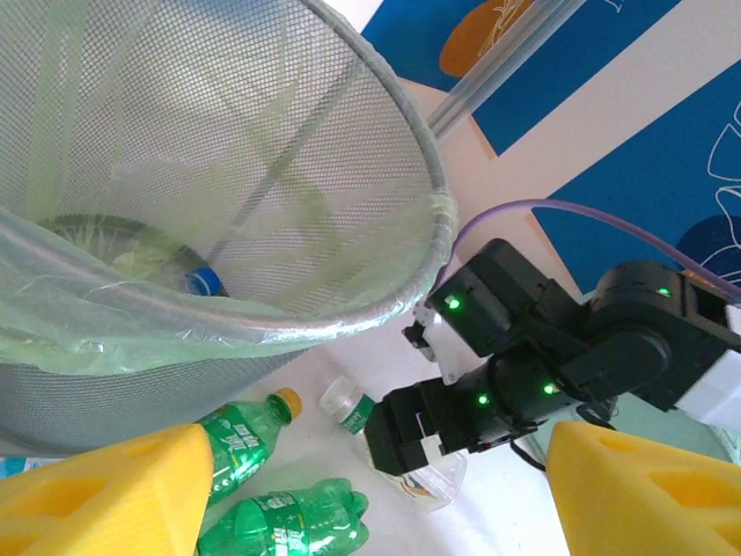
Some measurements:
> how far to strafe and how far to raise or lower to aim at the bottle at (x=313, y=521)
4.8 cm to the left, then 25.3 cm down
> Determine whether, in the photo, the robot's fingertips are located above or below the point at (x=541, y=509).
above
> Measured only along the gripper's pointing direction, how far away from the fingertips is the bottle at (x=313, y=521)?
16.6 cm
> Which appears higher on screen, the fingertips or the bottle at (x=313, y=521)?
the fingertips
